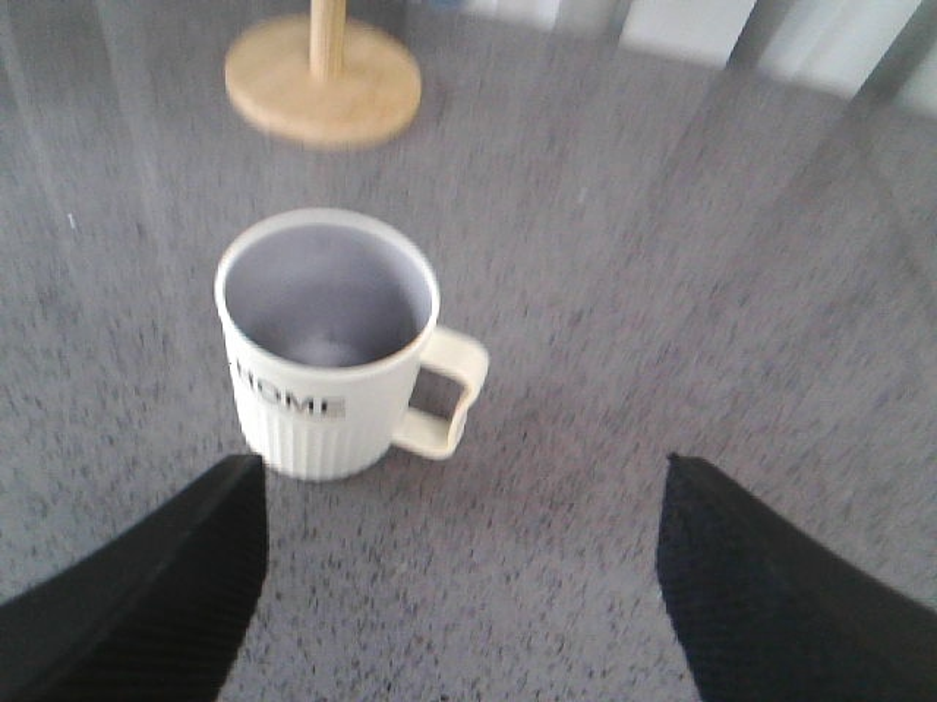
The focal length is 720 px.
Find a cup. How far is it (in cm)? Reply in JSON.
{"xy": [311, 259], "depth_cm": 31.6}
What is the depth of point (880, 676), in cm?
6.1
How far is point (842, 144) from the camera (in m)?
0.584
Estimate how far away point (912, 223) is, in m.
0.537
